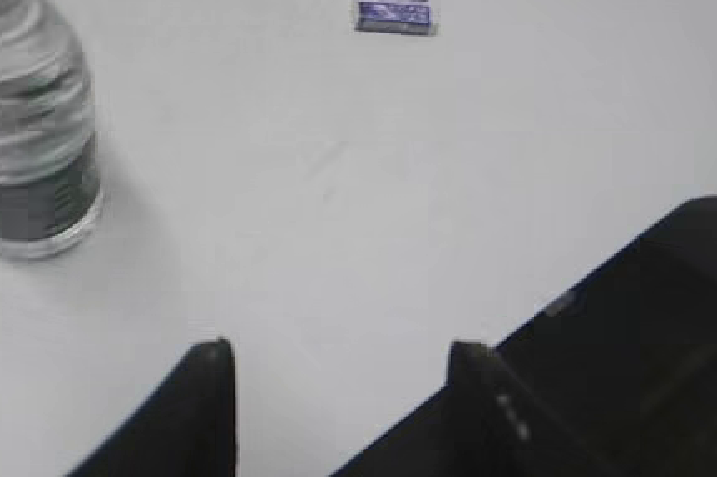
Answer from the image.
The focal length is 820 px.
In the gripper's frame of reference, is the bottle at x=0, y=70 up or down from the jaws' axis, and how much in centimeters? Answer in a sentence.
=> In the tool frame, the bottle at x=0, y=70's up/down displacement from the approach line is 1.6 centimetres up.
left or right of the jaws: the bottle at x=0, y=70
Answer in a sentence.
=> Relative to my fingers, the bottle at x=0, y=70 is on my left.
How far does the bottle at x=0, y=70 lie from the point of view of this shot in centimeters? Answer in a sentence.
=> The bottle at x=0, y=70 sits 25.6 centimetres from the camera.
